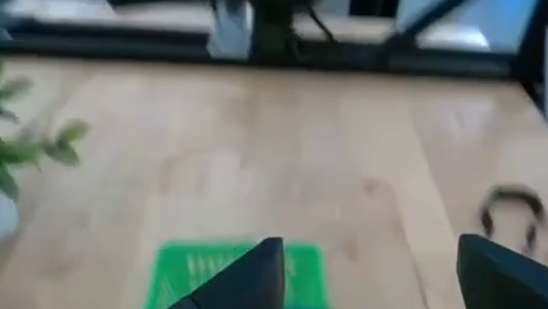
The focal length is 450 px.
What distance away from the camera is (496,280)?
0.264 ft

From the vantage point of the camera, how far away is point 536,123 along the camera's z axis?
53.9cm

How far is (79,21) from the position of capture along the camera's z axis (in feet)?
2.13

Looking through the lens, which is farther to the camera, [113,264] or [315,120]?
[315,120]

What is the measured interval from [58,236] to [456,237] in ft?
1.13

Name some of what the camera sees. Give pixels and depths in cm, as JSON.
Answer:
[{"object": "bin", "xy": [182, 280], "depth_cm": 32.5}]

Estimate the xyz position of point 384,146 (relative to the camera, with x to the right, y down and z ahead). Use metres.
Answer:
(0.125, -0.008, 0.491)

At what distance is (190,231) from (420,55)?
0.42m

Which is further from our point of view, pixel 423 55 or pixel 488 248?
pixel 423 55

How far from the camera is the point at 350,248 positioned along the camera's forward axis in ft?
1.25

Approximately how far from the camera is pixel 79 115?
1.692 feet

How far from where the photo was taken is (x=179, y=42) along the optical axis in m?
0.62

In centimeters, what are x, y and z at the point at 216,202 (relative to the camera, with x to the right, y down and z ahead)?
(-5.2, 4.4, 42.3)

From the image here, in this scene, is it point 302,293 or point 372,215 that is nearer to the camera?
point 302,293

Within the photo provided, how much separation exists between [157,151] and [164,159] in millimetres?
16

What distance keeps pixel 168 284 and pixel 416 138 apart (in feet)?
1.07

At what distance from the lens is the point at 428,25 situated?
56.6 cm

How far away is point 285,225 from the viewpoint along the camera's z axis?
402mm
